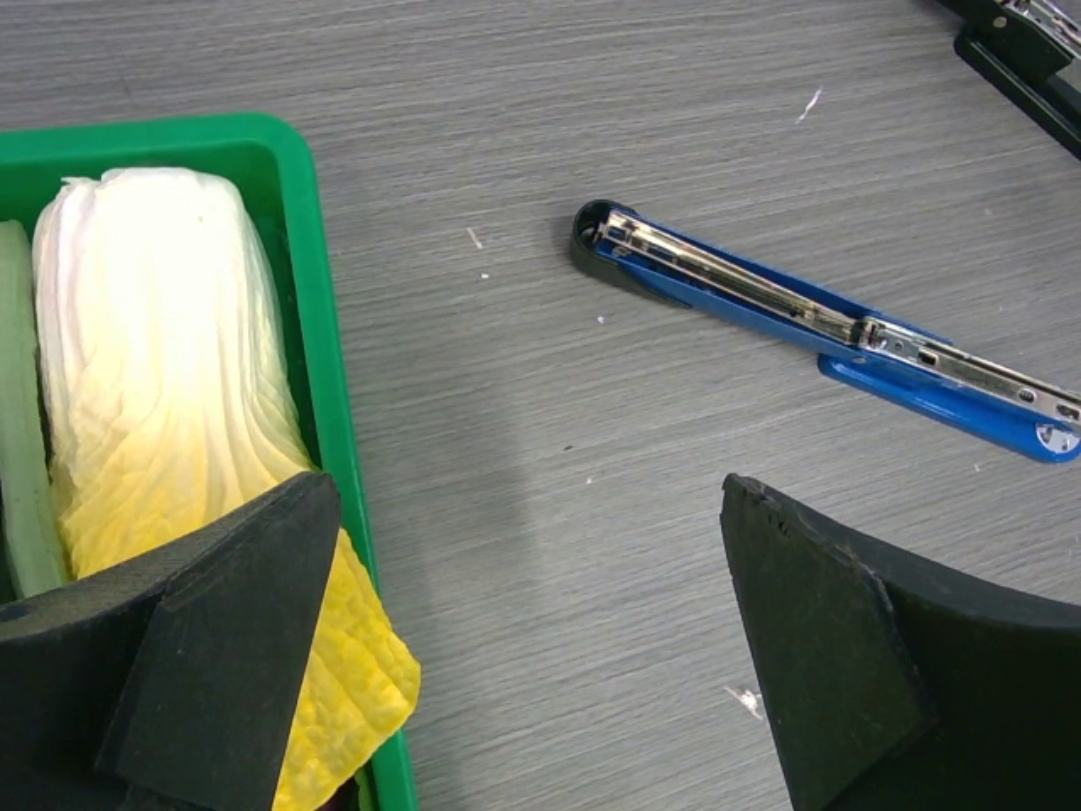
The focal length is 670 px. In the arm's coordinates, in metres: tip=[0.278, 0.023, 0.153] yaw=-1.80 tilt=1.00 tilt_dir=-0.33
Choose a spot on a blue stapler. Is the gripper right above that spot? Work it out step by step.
Blue stapler: pixel (869, 350)
Going straight down, the gripper lands at: (477, 489)
Offset right in the picture ≈ 0.174 m
Offset up in the picture ≈ 0.062 m
Picture right, in the arm's axes = (cos(yaw), sin(yaw)) = (cos(-1.80), sin(-1.80)) = (-0.227, -0.974)
Picture up, in the arm's axes = (-sin(yaw), cos(yaw)) = (0.974, -0.227)
Move = offset right × picture right + offset up × picture up = 0.174 × (-0.227, -0.974) + 0.062 × (0.974, -0.227) = (0.021, -0.184) m
Goal = tip + move = (0.278, 0.023) + (0.021, -0.184) = (0.299, -0.161) m
Length of the move = √(0.021² + (-0.184)²) = 0.185 m
Lined up (within 0.02 m)? 0.185 ≥ 0.02, so no
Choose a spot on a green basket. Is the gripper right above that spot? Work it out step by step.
Green basket: pixel (245, 147)
Going straight down, the gripper lands at: (477, 489)
Offset right in the picture ≈ -0.085 m
Offset up in the picture ≈ 0.114 m
Picture right, in the arm's axes = (cos(yaw), sin(yaw)) = (cos(-1.80), sin(-1.80)) = (-0.227, -0.974)
Picture up, in the arm's axes = (-sin(yaw), cos(yaw)) = (0.974, -0.227)
Move = offset right × picture right + offset up × picture up = -0.085 × (-0.227, -0.974) + 0.114 × (0.974, -0.227) = (0.130, 0.057) m
Goal = tip + move = (0.278, 0.023) + (0.130, 0.057) = (0.408, 0.080) m
Length of the move = √(0.130² + 0.057²) = 0.142 m
Lined up (within 0.02 m)? 0.142 ≥ 0.02, so no
